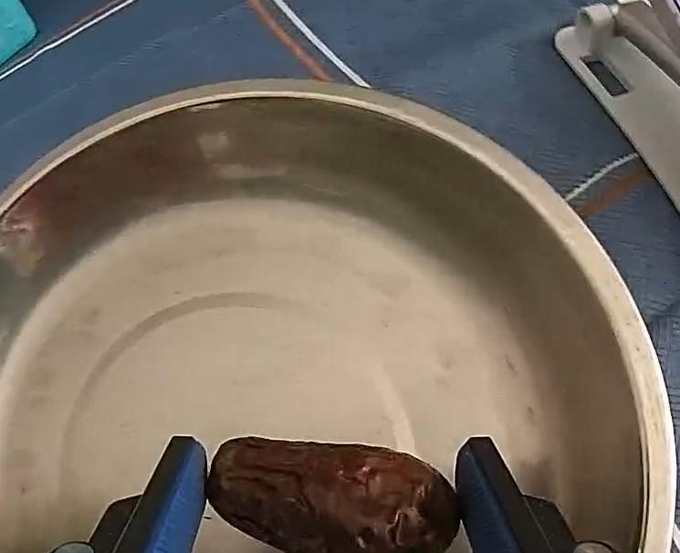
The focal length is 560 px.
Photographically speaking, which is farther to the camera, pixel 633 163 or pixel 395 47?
pixel 395 47

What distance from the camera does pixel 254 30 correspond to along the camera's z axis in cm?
22.1

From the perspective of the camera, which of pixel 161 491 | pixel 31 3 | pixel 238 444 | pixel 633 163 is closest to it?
pixel 161 491

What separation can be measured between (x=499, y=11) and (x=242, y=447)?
0.194m

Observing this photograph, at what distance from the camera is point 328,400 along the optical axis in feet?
0.505

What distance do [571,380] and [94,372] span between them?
0.144 m

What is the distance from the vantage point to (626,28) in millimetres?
174

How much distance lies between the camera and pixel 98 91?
0.714ft

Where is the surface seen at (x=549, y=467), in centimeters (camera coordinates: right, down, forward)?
(5.5, 4.9, 13.2)

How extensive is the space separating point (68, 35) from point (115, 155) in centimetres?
13.4

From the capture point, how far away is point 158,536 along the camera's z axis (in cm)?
7.9

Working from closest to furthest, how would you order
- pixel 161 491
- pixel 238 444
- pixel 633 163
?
1. pixel 161 491
2. pixel 238 444
3. pixel 633 163

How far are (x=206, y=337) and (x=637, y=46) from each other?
0.183m

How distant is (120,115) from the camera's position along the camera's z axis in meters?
0.170

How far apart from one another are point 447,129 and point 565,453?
0.090m

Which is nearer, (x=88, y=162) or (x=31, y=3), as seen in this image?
(x=88, y=162)

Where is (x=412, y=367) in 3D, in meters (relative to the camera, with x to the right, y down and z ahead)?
(0.020, 0.025, 0.153)

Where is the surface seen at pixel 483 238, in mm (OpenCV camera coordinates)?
(39, -10, 148)

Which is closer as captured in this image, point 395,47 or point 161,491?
point 161,491

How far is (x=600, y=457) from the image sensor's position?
0.389 ft

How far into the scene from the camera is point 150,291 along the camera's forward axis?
17.7cm

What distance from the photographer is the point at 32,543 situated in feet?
0.481
